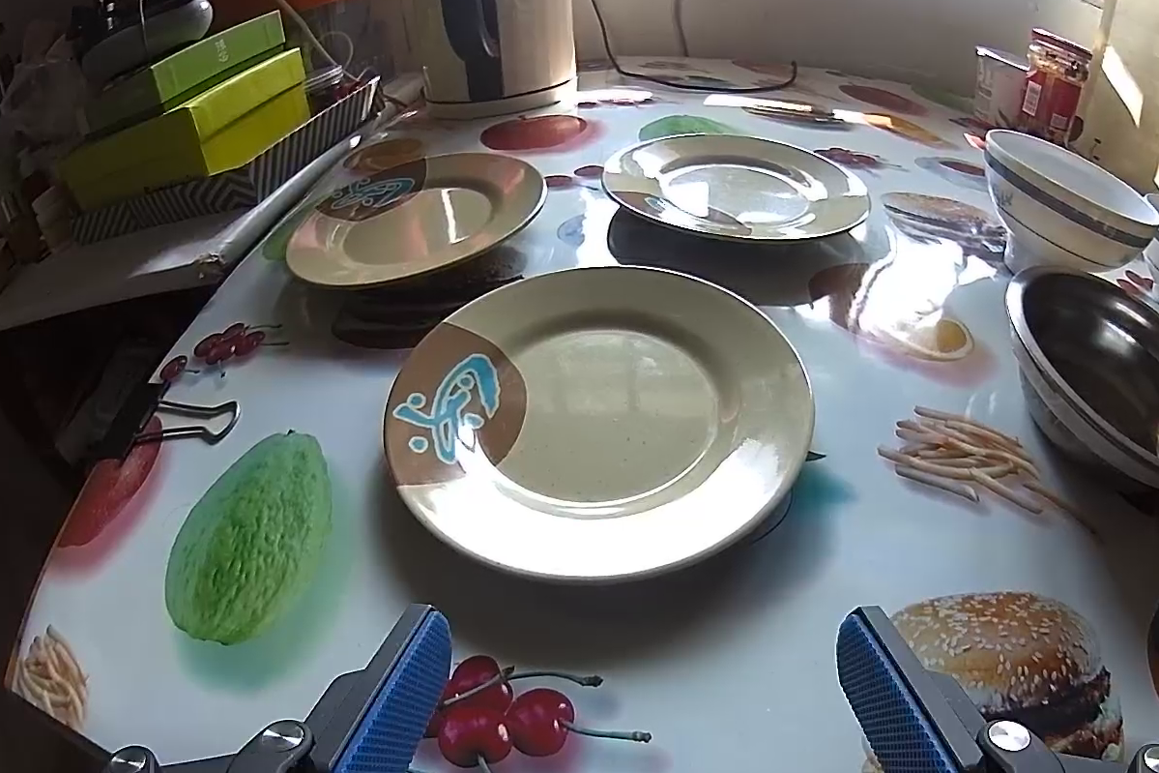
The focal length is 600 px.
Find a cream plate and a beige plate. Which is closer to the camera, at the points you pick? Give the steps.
Cream plate: pixel (715, 185), depth ≈ 31.5 cm
Beige plate: pixel (607, 421), depth ≈ 20.6 cm
Compare the depths: 20.6 < 31.5
Closer to the camera: beige plate
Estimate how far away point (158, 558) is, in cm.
17.1
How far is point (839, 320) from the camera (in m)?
0.25
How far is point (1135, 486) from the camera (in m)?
0.17
